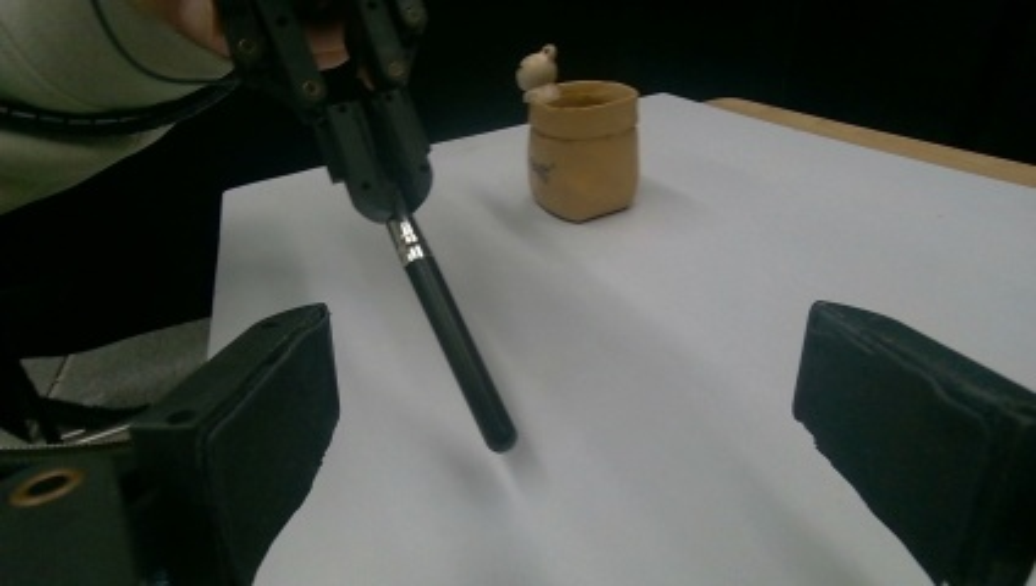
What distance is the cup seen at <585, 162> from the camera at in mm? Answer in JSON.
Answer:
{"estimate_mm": 344}
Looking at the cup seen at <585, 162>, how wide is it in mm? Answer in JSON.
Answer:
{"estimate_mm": 72}
